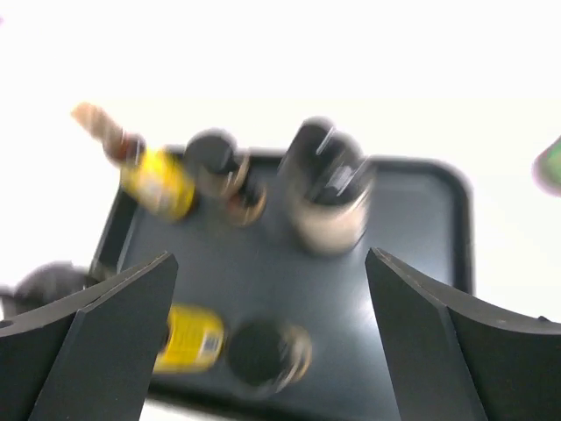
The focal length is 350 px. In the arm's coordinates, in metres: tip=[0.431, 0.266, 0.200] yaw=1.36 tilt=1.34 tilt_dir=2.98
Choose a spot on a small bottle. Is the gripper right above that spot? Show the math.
Small bottle: at (154, 179)
Going straight down, the gripper lands at: (314, 321)
Error right in the image ≈ -0.120 m
Error up in the image ≈ 0.108 m
Image right, in the arm's axes = (cos(yaw), sin(yaw)) = (cos(1.36), sin(1.36)) = (0.209, 0.978)
Image up, in the arm's axes = (-sin(yaw), cos(yaw)) = (-0.978, 0.209)
Move = error right × image right + error up × image up = -0.120 × (0.209, 0.978) + 0.108 × (-0.978, 0.209) = (-0.131, -0.095) m
Goal = tip + move = (0.431, 0.266) + (-0.131, -0.095) = (0.300, 0.171) m
Distance to move = √((-0.131)² + (-0.095)²) = 0.162 m
Lined up (within 0.02 m)? 0.162 ≥ 0.02, so no
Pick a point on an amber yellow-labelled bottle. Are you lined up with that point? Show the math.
Amber yellow-labelled bottle: at (194, 341)
Going straight down, the gripper lands at: (314, 321)
Error right in the image ≈ -0.083 m
Error up in the image ≈ -0.020 m
Image right, in the arm's axes = (cos(yaw), sin(yaw)) = (cos(1.36), sin(1.36)) = (0.209, 0.978)
Image up, in the arm's axes = (-sin(yaw), cos(yaw)) = (-0.978, 0.209)
Move = error right × image right + error up × image up = -0.083 × (0.209, 0.978) + (-0.020) × (-0.978, 0.209) = (0.002, -0.085) m
Goal = tip + move = (0.431, 0.266) + (0.002, -0.085) = (0.433, 0.181) m
Distance to move = √(0.002² + (-0.085)²) = 0.085 m
Lined up (within 0.02 m)? 0.085 ≥ 0.02, so no
